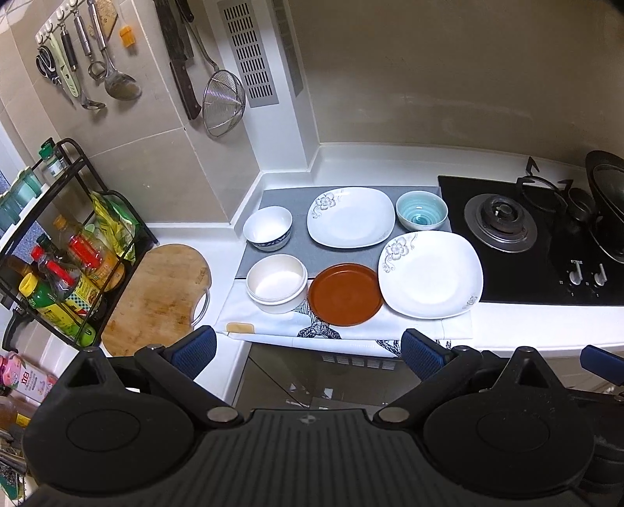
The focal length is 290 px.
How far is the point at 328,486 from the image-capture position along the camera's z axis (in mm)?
41

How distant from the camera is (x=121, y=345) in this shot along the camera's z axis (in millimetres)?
556

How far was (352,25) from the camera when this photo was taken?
0.564 meters

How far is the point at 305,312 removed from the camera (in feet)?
1.737

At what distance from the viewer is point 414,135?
778mm

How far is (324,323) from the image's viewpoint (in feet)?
1.671

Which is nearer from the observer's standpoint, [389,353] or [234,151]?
[389,353]

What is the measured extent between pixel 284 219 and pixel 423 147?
504 mm

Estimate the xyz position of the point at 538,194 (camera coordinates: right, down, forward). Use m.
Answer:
(0.666, -0.206, 0.612)

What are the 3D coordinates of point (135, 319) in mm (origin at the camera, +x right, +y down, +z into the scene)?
(-387, 121, 592)

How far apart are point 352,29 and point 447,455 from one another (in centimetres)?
84.9

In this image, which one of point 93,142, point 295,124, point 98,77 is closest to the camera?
point 98,77

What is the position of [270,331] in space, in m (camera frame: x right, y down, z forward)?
(-0.059, 0.116, 0.519)

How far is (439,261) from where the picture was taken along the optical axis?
545 millimetres

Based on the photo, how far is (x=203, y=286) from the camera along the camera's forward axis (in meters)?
0.609

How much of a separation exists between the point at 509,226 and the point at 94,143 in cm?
95.6

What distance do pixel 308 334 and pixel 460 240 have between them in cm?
36.5

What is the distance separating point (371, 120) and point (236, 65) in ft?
1.404

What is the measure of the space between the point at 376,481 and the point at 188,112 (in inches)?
21.28

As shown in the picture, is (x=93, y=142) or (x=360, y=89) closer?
(x=93, y=142)

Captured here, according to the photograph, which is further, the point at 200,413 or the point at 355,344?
the point at 355,344

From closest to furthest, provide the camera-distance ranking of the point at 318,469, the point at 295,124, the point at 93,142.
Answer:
the point at 318,469
the point at 93,142
the point at 295,124

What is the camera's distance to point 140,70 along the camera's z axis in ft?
1.124
